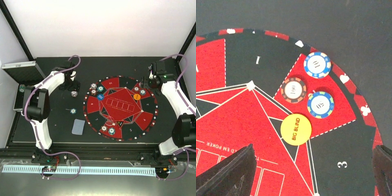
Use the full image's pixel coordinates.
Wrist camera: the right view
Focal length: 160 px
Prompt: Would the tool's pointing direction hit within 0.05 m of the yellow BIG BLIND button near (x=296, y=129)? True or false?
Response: False

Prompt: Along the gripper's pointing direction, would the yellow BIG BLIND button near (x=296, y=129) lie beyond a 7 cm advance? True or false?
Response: True

